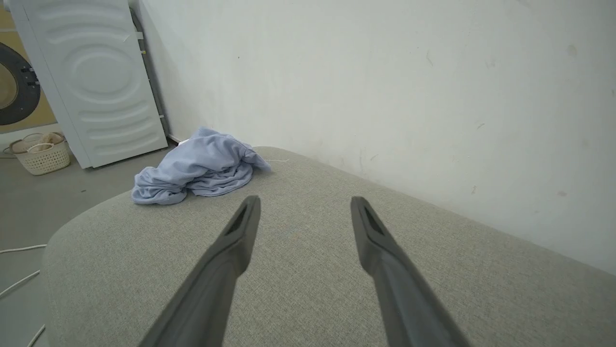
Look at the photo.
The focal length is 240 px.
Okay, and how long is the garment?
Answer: 0.216 m.
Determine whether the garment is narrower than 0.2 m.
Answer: Yes.
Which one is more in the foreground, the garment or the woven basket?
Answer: The garment.
